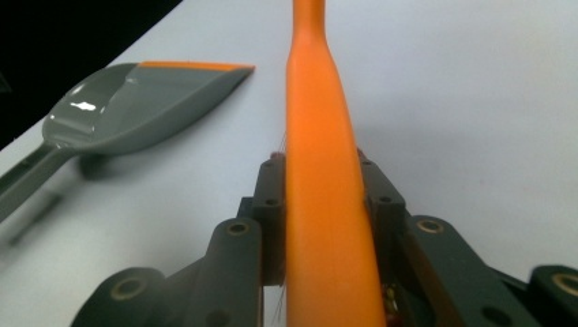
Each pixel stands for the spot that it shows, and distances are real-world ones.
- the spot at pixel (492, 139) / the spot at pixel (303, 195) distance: 12.3 centimetres
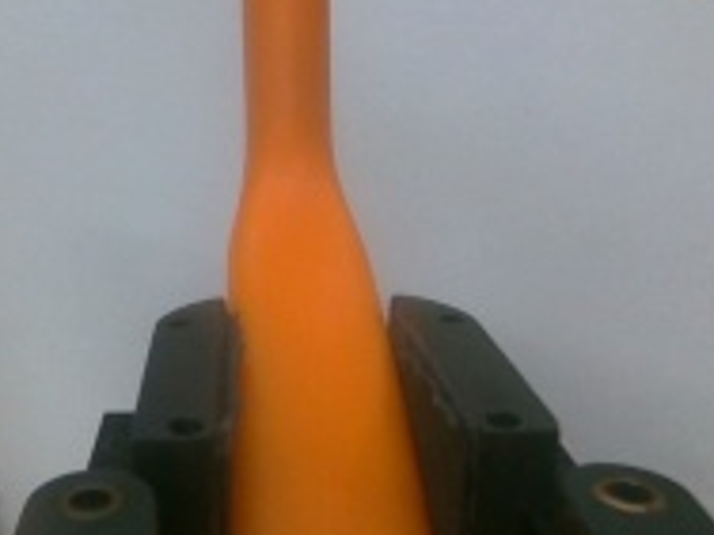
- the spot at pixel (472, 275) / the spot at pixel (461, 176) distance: 4.3 centimetres
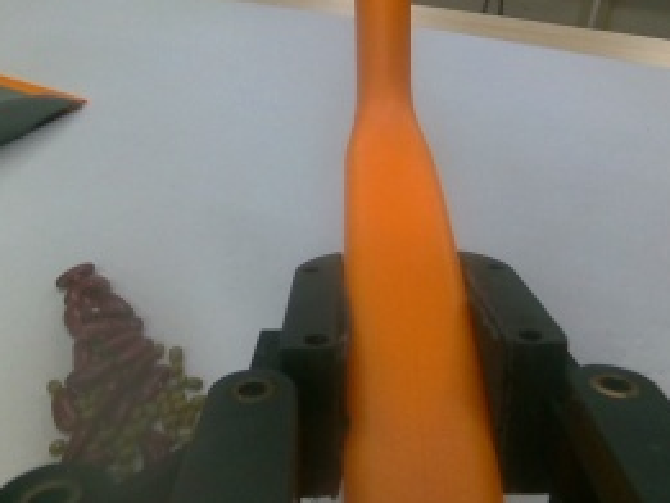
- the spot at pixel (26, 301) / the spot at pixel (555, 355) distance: 20.2 centimetres
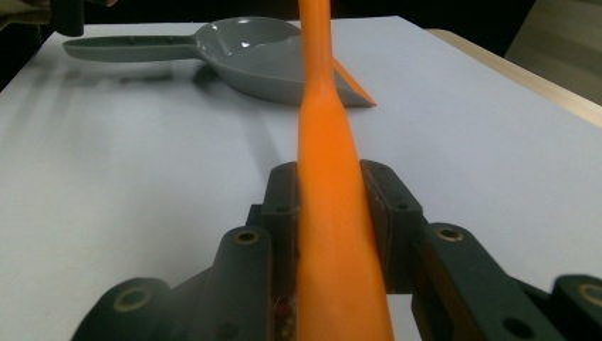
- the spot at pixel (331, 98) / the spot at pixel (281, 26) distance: 29.9 centimetres
